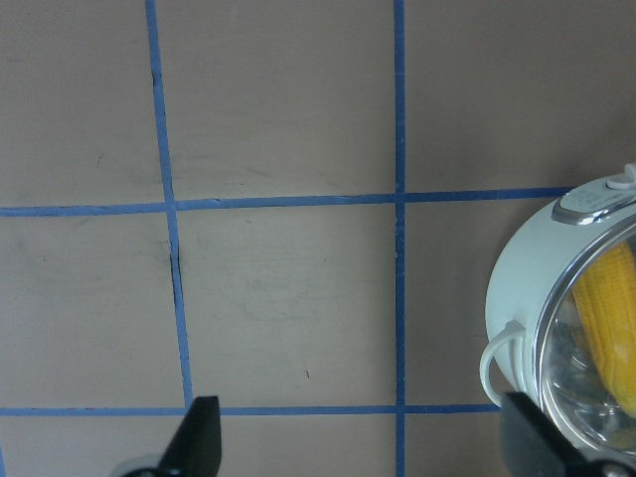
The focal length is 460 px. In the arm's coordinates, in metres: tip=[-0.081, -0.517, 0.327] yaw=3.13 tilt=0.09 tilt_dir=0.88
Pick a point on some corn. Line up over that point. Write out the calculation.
Corn: at (603, 290)
Where the gripper would land: (350, 240)
Error right in the image ≈ 0.215 m
Error up in the image ≈ -0.029 m
Image right, in the arm's axes = (cos(yaw), sin(yaw)) = (cos(3.13), sin(3.13)) = (-1.000, 0.012)
Image up, in the arm's axes = (-sin(yaw), cos(yaw)) = (-0.012, -1.000)
Move = error right × image right + error up × image up = 0.215 × (-1.000, 0.012) + (-0.029) × (-0.012, -1.000) = (-0.215, 0.032) m
Target = tip + move = (-0.081, -0.517) + (-0.215, 0.032) = (-0.296, -0.485) m
Distance to move = √((-0.215)² + 0.032²) = 0.217 m
Lined up before the move (within 0.02 m)? 0.217 ≥ 0.02, so no
